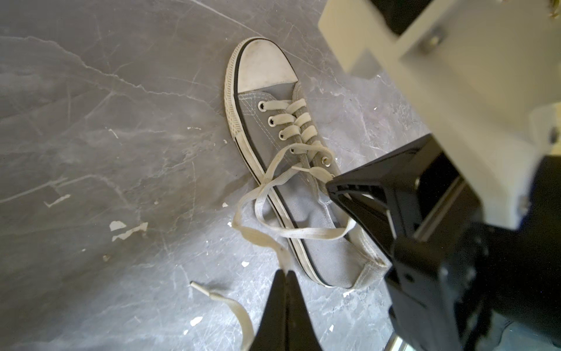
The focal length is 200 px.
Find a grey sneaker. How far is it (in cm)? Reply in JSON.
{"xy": [269, 118], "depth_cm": 18.9}
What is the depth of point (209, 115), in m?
0.20
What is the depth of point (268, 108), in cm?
18.6
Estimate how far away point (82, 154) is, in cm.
14.9
